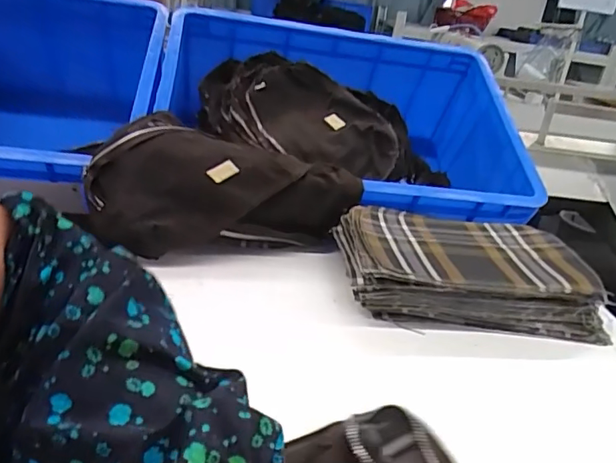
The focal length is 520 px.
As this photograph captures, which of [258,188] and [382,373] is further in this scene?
[258,188]

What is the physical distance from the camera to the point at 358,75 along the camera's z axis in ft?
2.901

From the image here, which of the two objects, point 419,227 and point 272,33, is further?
point 272,33

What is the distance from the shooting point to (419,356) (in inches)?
19.19

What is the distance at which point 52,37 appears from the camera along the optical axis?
756 mm

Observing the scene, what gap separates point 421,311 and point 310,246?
16.0 cm

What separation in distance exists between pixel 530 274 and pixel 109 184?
45.1cm

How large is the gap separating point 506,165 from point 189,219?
1.714 ft

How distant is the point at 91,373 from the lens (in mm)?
266

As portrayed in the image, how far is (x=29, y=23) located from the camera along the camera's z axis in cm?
74.8

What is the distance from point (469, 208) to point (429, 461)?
0.383m

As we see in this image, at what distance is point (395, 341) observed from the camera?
498 mm

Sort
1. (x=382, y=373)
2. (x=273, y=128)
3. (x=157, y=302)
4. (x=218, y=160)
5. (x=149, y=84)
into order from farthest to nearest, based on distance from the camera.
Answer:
(x=273, y=128)
(x=149, y=84)
(x=218, y=160)
(x=382, y=373)
(x=157, y=302)

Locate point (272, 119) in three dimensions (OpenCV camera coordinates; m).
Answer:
(-0.052, -0.163, 0.754)

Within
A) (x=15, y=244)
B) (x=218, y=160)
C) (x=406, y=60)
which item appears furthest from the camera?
(x=406, y=60)

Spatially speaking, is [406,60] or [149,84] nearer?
[149,84]

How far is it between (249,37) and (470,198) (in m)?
0.420

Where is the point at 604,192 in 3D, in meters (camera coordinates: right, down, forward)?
(0.587, -0.078, 1.026)

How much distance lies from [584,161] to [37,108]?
41.76 inches

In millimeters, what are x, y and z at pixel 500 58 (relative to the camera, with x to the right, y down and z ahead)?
(683, -615, 1838)

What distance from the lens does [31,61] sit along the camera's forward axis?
781mm

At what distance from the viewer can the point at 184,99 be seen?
74.8 cm

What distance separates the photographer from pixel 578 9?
1834 millimetres
